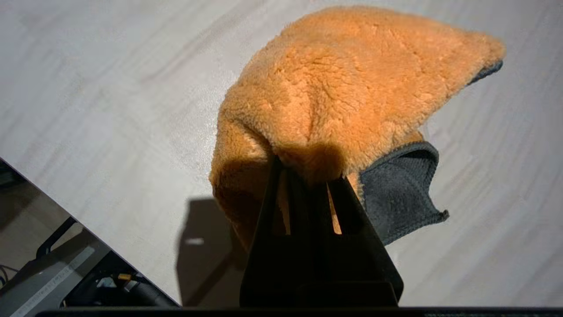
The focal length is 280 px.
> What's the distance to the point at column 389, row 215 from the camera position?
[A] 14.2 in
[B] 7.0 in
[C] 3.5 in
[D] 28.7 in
B
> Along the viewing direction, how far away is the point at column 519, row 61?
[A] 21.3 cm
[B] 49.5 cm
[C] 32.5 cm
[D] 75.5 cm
A
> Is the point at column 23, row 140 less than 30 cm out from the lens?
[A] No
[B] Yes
B
